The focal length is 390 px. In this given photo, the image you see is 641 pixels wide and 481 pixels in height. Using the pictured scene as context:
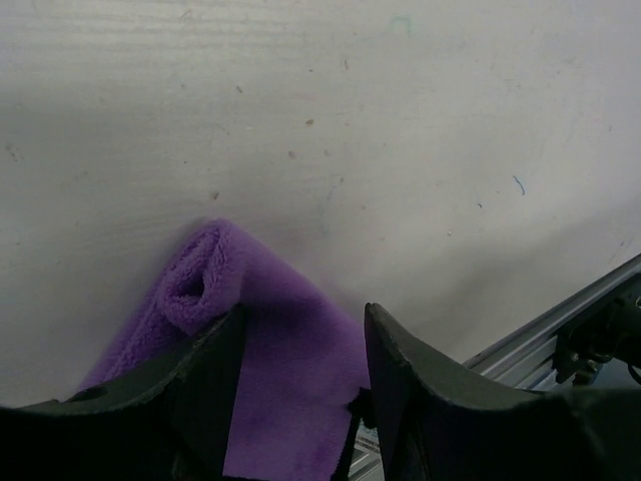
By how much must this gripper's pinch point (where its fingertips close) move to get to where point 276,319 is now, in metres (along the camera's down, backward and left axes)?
(0.008, -0.018, 0.013)

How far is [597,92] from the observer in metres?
0.30

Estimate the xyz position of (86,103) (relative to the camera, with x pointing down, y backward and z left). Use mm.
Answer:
(-43, -118, 73)

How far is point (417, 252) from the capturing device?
0.753 feet

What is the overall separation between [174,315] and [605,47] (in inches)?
13.55

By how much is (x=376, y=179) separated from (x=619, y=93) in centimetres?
26.9

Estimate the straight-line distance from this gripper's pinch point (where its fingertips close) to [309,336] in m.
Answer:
0.03

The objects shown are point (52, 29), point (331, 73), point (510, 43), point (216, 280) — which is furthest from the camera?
point (510, 43)

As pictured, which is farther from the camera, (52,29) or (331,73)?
(331,73)

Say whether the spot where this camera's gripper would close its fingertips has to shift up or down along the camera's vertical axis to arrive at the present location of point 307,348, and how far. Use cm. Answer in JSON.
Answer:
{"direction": "down", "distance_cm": 2.4}

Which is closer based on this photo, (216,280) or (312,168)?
(216,280)

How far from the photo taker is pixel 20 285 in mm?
122

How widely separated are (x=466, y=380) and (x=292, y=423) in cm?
13.9

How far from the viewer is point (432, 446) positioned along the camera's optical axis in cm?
6.3

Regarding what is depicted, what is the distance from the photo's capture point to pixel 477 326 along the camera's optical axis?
29.8cm

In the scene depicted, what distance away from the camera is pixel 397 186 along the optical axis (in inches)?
8.05

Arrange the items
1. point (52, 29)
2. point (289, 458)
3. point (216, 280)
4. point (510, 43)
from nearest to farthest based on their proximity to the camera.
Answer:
point (52, 29) → point (216, 280) → point (289, 458) → point (510, 43)

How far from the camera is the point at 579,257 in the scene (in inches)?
14.75

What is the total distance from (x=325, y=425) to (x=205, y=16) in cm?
19.3

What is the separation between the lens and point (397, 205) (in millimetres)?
209

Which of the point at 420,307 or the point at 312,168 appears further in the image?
the point at 420,307

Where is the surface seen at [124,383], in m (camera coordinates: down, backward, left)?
(0.028, -0.077, 0.040)

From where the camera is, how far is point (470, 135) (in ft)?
0.74

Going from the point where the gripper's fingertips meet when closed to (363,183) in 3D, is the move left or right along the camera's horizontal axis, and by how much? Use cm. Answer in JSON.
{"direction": "right", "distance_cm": 2.6}

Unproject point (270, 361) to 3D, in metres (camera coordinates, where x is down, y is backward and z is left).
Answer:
(0.052, -0.174, 0.025)

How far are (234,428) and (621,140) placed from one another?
398 millimetres
